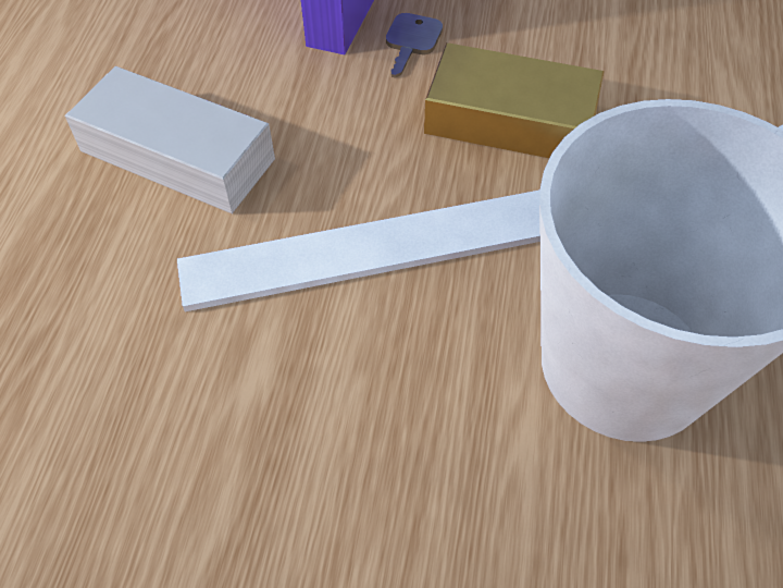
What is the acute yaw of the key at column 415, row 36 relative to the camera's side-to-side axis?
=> about 71°
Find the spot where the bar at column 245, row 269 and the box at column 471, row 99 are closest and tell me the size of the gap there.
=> about 1.2 centimeters
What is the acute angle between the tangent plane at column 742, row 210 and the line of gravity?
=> about 9°
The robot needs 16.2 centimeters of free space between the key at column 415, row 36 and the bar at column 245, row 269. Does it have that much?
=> no
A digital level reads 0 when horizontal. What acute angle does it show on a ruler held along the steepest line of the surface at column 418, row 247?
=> about 0°
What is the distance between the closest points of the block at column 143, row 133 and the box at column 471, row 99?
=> about 6.9 centimeters
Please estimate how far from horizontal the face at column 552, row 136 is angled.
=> about 90°
